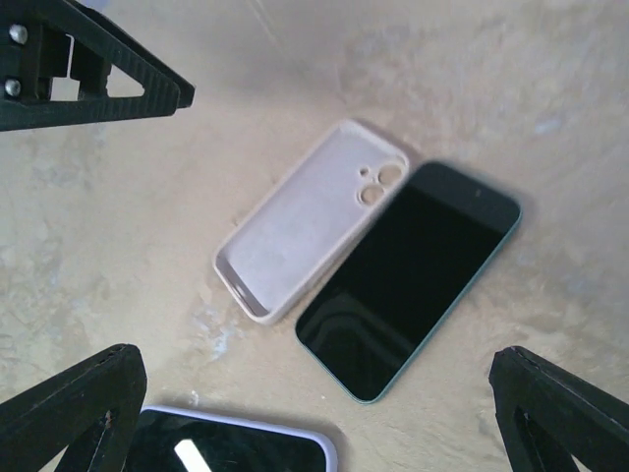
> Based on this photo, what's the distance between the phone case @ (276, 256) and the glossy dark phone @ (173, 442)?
Measured in 3D, the distance from the phone case @ (276, 256) to the glossy dark phone @ (173, 442) is 14.0 centimeters.
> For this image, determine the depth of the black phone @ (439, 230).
In this image, the depth of the black phone @ (439, 230) is roughly 23.1 centimeters.
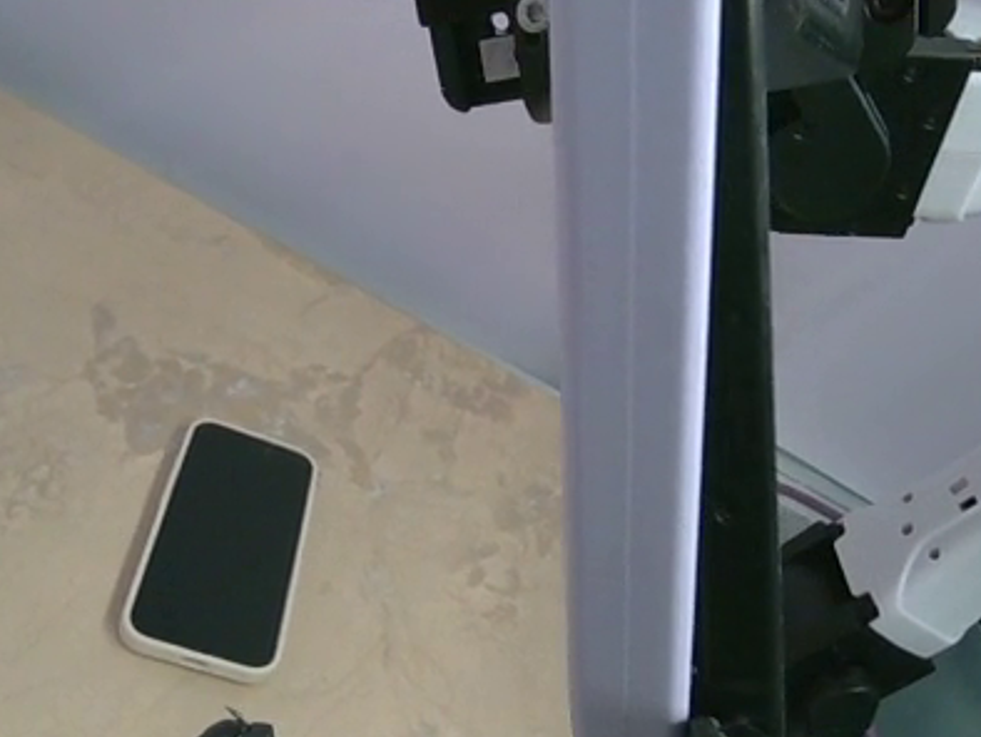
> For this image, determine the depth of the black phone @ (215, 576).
In this image, the depth of the black phone @ (215, 576) is roughly 47.2 centimeters.
